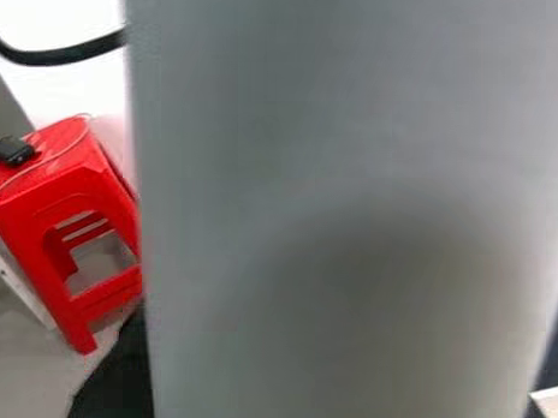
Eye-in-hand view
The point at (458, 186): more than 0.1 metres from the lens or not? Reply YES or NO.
NO.

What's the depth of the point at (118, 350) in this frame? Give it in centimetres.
7.1 centimetres.

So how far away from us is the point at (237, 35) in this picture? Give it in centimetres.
5.0 centimetres.

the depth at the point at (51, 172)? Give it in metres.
0.865 metres.

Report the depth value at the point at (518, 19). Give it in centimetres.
4.9 centimetres.

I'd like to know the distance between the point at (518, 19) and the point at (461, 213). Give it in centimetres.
1.9 centimetres.

